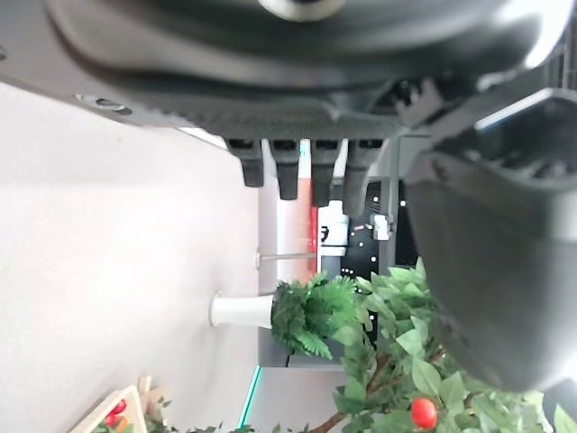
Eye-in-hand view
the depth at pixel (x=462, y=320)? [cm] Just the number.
7.1
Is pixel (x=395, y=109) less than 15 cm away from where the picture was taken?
Yes
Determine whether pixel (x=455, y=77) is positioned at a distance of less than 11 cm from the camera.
Yes
